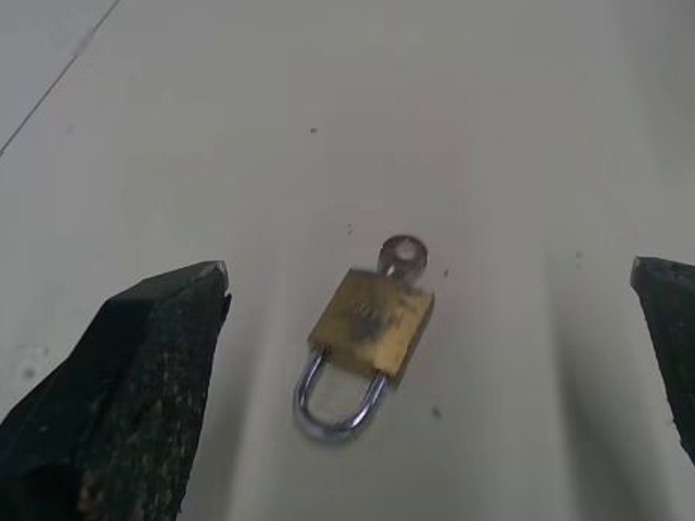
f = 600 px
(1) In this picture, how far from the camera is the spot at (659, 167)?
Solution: ~0.161 m
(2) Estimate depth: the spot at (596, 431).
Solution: ~0.126 m
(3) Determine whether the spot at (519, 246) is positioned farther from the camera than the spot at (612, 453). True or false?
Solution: true
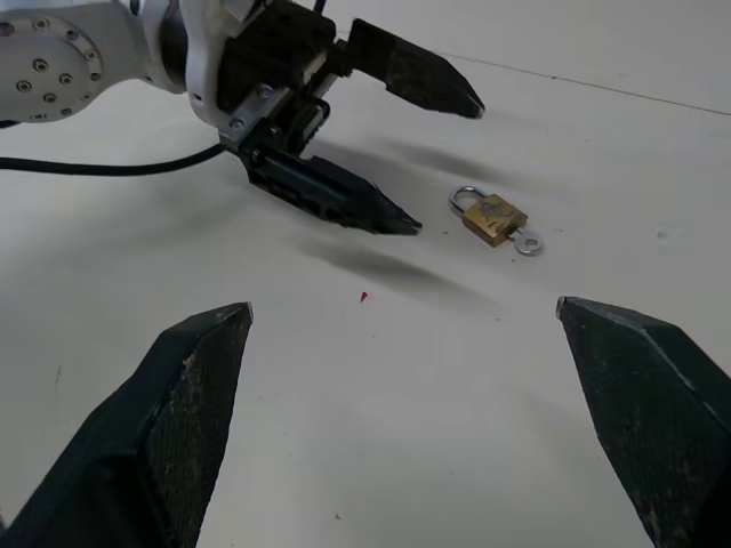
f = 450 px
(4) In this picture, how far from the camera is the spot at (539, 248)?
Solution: ~0.222 m
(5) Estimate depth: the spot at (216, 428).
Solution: ~0.080 m
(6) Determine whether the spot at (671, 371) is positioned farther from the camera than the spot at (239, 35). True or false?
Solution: false
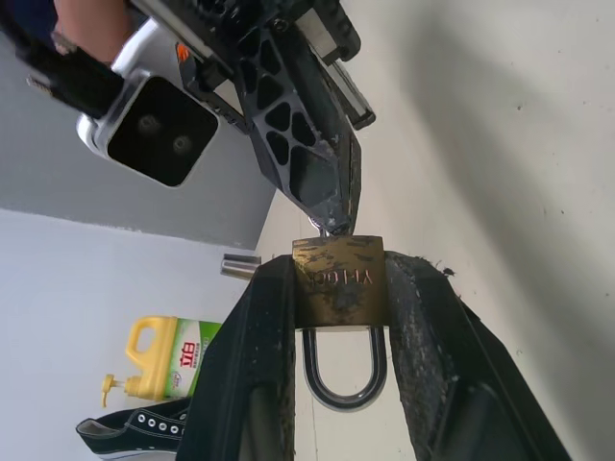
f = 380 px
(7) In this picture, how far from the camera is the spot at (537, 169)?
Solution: ~0.155 m
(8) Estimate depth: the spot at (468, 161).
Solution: ~0.200 m
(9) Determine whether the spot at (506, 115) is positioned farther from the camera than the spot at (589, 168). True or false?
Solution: true
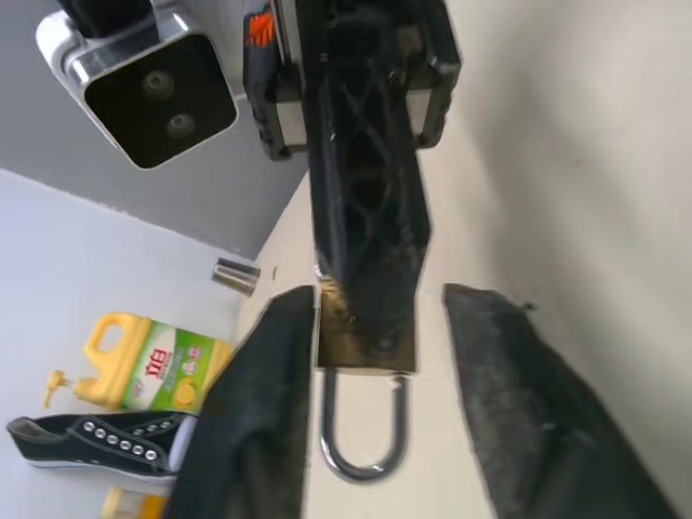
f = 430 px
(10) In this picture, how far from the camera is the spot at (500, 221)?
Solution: ~0.213 m
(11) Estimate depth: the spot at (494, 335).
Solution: ~0.077 m
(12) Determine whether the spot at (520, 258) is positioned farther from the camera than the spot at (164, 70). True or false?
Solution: true
